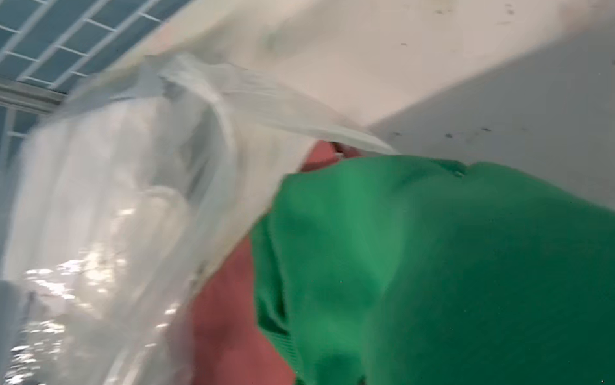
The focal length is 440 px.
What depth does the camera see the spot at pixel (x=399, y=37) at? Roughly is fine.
The spot at pixel (x=399, y=37) sits 32 centimeters from the camera.
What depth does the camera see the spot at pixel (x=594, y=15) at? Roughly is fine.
The spot at pixel (x=594, y=15) sits 21 centimeters from the camera.
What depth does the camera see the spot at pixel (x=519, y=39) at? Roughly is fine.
The spot at pixel (x=519, y=39) sits 24 centimeters from the camera.
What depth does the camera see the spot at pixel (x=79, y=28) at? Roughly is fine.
The spot at pixel (x=79, y=28) sits 68 centimeters from the camera.
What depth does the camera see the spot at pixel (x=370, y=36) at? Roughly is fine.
The spot at pixel (x=370, y=36) sits 34 centimeters from the camera.
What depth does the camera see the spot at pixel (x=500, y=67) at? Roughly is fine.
The spot at pixel (x=500, y=67) sits 25 centimeters from the camera.
